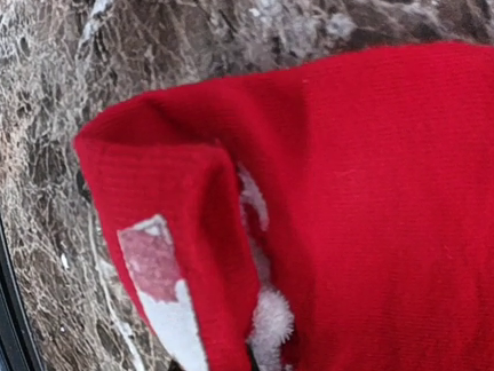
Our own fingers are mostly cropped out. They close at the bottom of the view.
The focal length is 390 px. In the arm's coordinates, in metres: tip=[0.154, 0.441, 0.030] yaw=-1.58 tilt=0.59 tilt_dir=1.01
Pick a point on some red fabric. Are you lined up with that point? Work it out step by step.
Red fabric: at (419, 172)
Going straight down, the gripper lands at: (251, 329)
Offset right in the picture ≈ 0.034 m
Offset up in the picture ≈ 0.044 m
Picture right, in the arm's axes = (cos(yaw), sin(yaw)) = (cos(-1.58), sin(-1.58)) = (-0.009, -1.000)
Picture up, in the arm's axes = (-sin(yaw), cos(yaw)) = (1.000, -0.009)
Move = offset right × picture right + offset up × picture up = 0.034 × (-0.009, -1.000) + 0.044 × (1.000, -0.009) = (0.044, -0.034) m
New position = tip + move = (0.154, 0.441) + (0.044, -0.034) = (0.198, 0.407) m
Length of the move = √(0.044² + (-0.034)²) = 0.056 m
Lined up (within 0.02 m)? 0.056 ≥ 0.02, so no
